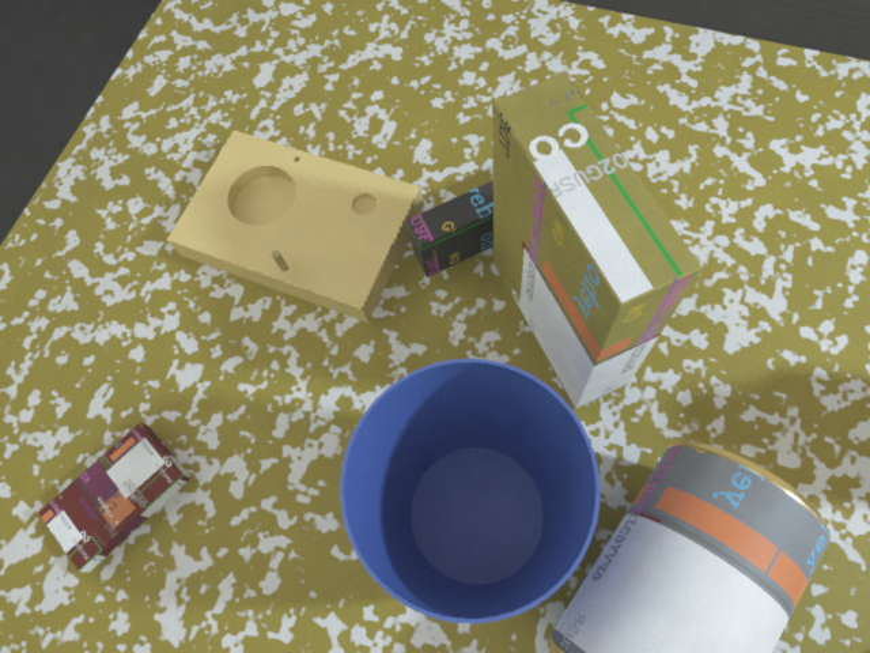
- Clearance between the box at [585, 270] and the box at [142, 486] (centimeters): 20.5
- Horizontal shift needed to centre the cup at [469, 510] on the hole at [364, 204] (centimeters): 18.7
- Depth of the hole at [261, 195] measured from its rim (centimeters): 1.1
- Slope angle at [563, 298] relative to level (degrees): 90
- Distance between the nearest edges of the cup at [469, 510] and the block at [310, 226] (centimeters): 8.4
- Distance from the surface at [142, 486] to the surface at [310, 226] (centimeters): 17.1
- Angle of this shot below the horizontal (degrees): 68
